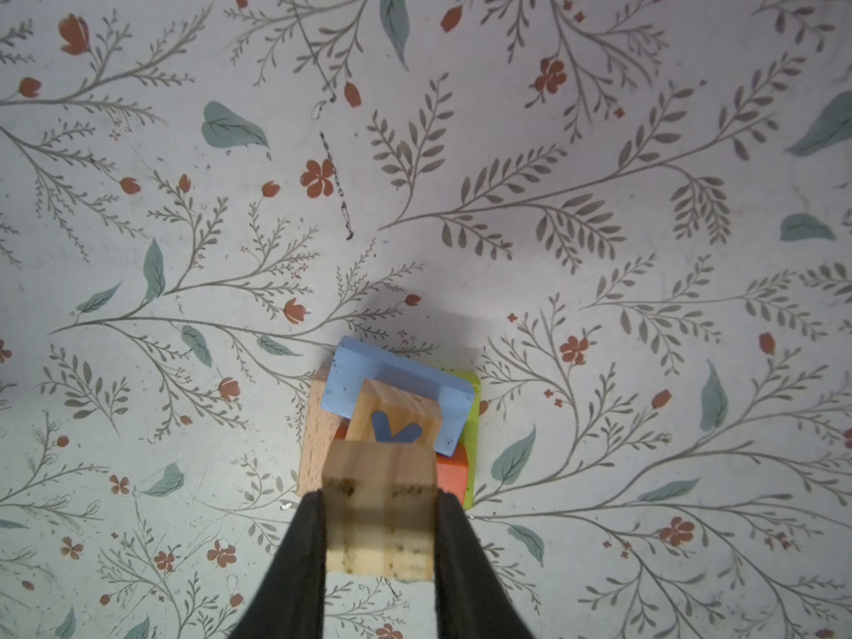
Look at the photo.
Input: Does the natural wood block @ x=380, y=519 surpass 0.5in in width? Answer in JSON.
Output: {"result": true}
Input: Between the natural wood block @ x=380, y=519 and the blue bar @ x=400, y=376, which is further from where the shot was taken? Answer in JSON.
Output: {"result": "blue bar"}
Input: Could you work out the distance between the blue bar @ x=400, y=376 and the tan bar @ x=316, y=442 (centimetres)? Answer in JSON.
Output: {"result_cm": 5.8}
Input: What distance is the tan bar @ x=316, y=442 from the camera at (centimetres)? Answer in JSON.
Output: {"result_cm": 17.3}
